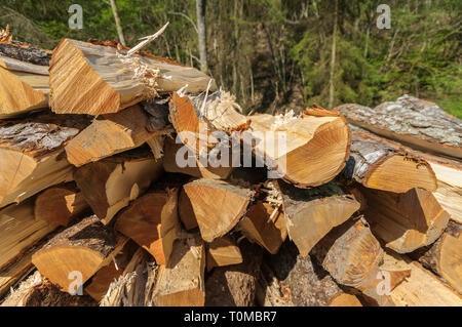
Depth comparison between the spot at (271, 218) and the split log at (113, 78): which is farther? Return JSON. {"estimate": "spot at (271, 218)"}
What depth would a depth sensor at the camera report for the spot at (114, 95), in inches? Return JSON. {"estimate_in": 18.6}
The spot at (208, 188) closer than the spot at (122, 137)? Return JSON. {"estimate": false}
